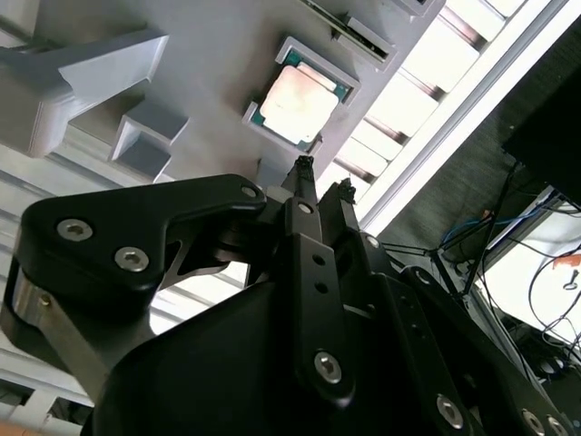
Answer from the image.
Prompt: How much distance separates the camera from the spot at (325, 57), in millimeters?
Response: Roughly 239 mm.

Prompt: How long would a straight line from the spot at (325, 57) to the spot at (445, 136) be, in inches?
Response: roughly 4 in

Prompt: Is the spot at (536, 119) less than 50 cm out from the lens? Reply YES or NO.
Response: NO.

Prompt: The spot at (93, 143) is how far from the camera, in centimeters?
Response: Roughly 28 cm.

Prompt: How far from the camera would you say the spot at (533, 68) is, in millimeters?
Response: Around 1039 mm.

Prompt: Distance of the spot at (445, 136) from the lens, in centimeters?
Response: Roughly 28 cm from the viewpoint.

